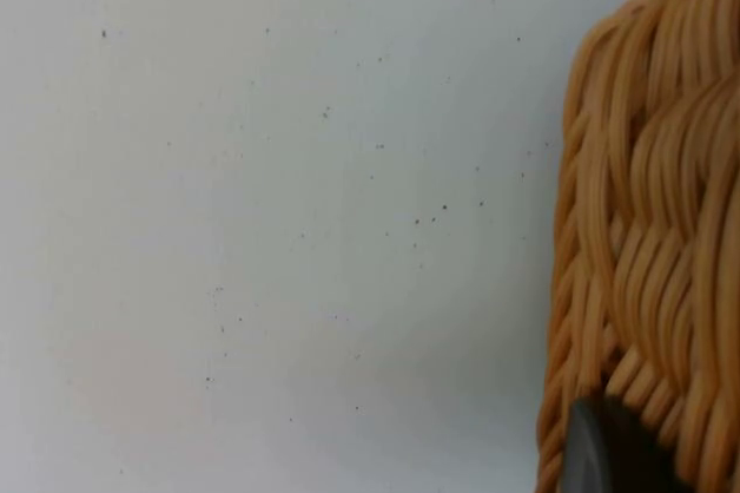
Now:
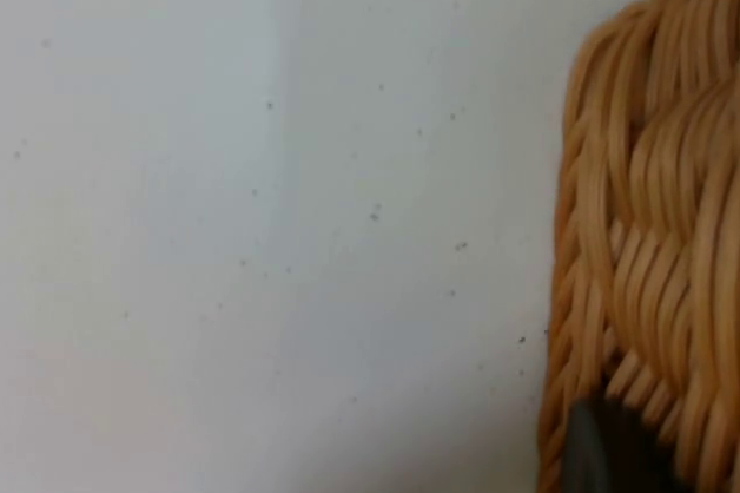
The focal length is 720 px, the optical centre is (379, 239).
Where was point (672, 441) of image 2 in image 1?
on the gripper
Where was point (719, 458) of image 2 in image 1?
on the gripper
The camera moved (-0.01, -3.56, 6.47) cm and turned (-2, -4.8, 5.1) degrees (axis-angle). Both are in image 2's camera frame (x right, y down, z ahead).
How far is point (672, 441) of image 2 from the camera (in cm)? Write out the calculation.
Same point in image 1: it moves with the camera, so can't triangulate
Depth by eye ~ 10.8 cm
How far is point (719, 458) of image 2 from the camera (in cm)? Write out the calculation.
Same point in image 1: it moves with the camera, so can't triangulate
Depth by eye ~ 9.9 cm
